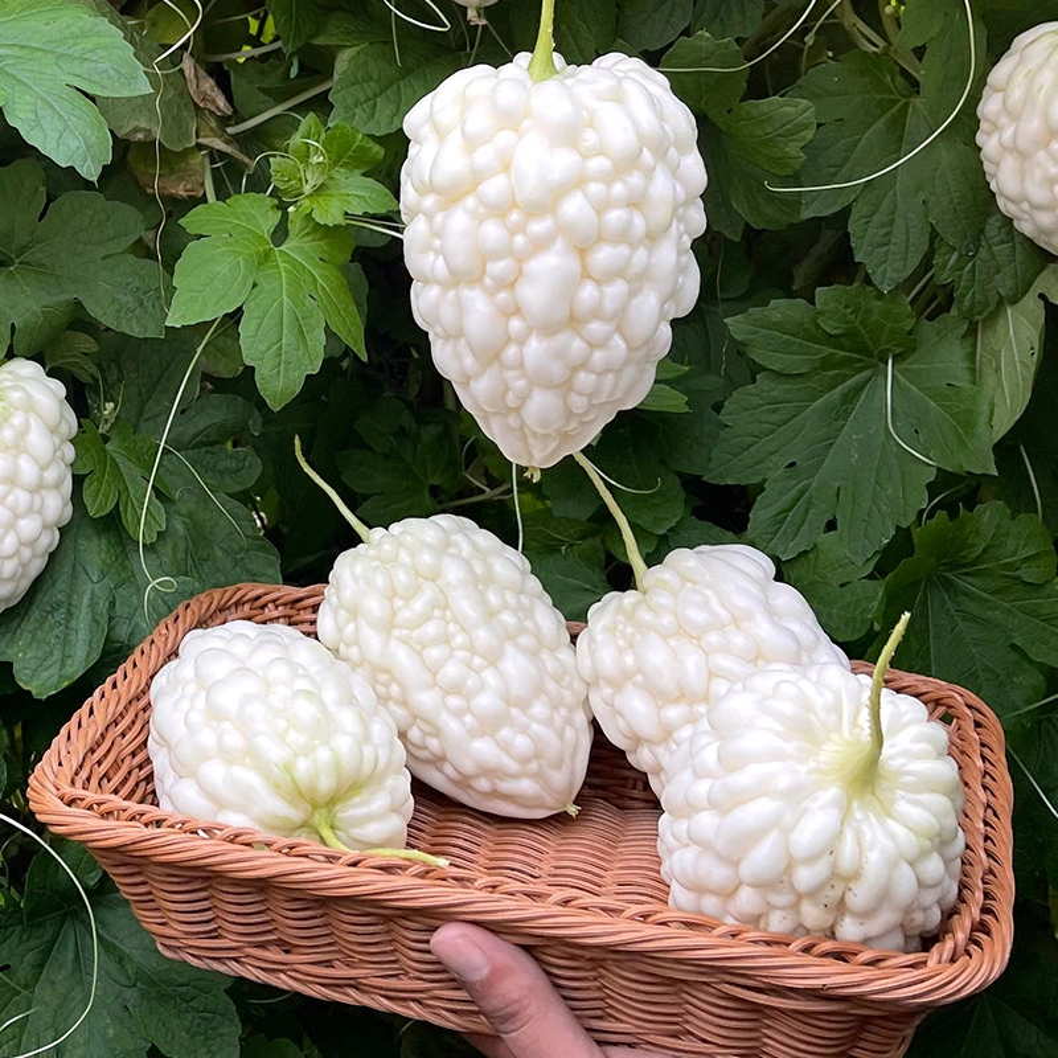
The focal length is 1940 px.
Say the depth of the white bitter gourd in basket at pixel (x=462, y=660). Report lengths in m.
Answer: about 0.697 meters
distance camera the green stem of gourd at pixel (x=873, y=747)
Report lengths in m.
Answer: about 0.593 meters
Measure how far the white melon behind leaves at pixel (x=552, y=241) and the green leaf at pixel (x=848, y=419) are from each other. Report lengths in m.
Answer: about 0.239 meters
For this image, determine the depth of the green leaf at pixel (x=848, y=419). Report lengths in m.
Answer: about 0.767 meters
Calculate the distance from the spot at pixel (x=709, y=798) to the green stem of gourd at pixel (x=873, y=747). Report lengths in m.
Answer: about 0.057 meters
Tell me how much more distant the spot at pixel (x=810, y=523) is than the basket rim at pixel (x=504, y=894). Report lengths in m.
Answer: about 0.140 meters
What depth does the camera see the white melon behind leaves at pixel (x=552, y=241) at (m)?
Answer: about 0.563 meters
